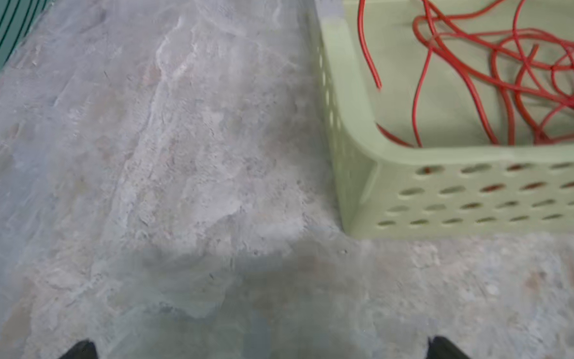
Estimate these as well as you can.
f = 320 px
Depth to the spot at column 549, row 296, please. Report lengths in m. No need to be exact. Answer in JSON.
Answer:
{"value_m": 0.17}
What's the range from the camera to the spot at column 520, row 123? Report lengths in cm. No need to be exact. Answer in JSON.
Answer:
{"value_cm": 21}
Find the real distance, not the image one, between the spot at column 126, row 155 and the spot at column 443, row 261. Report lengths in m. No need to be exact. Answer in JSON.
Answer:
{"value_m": 0.19}
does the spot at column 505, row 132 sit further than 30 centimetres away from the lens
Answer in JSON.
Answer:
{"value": false}
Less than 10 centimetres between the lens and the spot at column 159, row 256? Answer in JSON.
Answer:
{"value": false}
